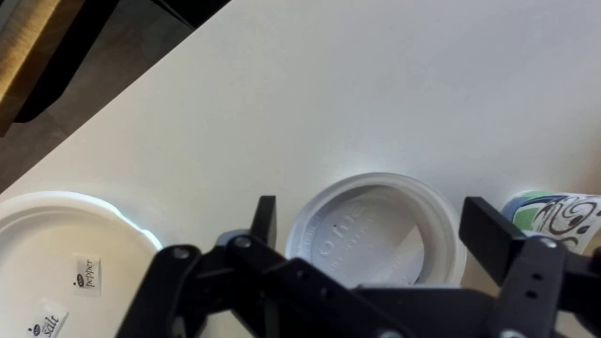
What distance separates the point at (141, 143) from the point at (319, 87)?
[a] 836 mm
[b] 163 mm
[c] 484 mm
[d] 281 mm
b
What distance separates the point at (572, 58) from the point at (86, 197)?
[a] 414 mm
[b] 834 mm
[c] 1681 mm
a
What distance separates the point at (76, 239) from the point at (98, 180)?
[a] 28 mm
[b] 124 mm
[c] 59 mm
c
please estimate depth for the point at (502, 32)
[a] 278 mm
[b] 191 mm
[c] 90 mm
[d] 131 mm
a
distance camera the point at (319, 87)
[a] 53 mm
[b] 165 mm
[c] 290 mm
[d] 94 mm
c
Guess how far the point at (572, 58) is from the lens.
[a] 188 mm
[b] 128 mm
[c] 277 mm
[d] 87 mm
c
